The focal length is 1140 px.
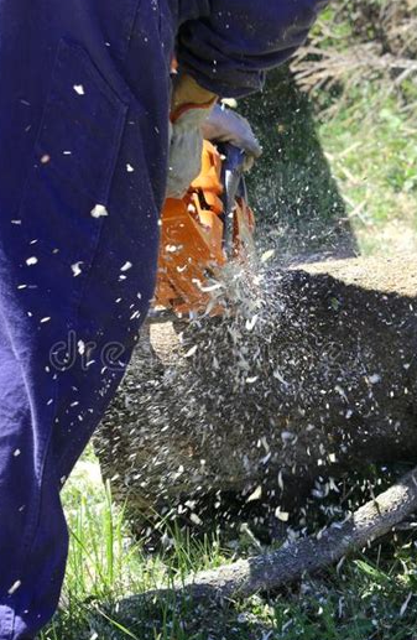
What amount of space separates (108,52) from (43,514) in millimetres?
851

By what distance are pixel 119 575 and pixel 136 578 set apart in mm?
53

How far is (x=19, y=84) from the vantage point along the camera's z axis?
2031 mm

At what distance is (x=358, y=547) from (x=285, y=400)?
16.5 inches

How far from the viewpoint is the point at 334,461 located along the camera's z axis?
302 cm

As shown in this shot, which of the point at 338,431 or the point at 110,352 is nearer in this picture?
the point at 110,352

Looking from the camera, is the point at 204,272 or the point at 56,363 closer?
the point at 56,363

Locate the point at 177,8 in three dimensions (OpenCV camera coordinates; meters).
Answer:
(-0.06, -0.60, 2.21)

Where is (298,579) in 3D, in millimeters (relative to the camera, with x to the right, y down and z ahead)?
(224, 645, 2826)

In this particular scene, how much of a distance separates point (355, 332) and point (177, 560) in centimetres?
77

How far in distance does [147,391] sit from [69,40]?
117cm

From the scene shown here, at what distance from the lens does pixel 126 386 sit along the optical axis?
3002 millimetres

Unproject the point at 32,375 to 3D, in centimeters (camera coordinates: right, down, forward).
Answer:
(-32, 10, 207)

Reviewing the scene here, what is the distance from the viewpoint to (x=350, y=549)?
279 cm

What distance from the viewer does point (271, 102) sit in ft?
19.4

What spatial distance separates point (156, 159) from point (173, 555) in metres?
1.23

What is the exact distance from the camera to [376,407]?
2969 mm

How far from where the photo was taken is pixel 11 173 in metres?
2.05

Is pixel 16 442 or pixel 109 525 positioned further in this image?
pixel 109 525

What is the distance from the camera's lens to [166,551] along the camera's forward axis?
303 centimetres

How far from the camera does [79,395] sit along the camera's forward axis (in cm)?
221
